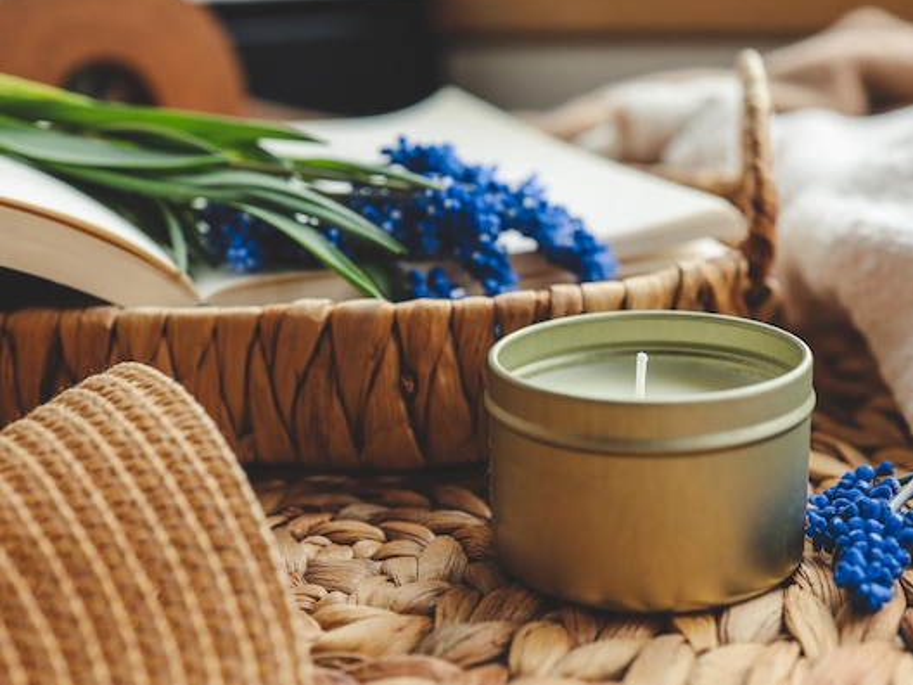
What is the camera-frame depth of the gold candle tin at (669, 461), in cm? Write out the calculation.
Edges: (489, 455), (809, 455)
Physical size across the line of sight ~ 10.6 cm
Size in the image = 809 - 489 = 320 px
Focal length ~ 1120 px
Distance = focal length * physical size / size in the image = 1120 * 10.6 / 320 = 37.1 cm
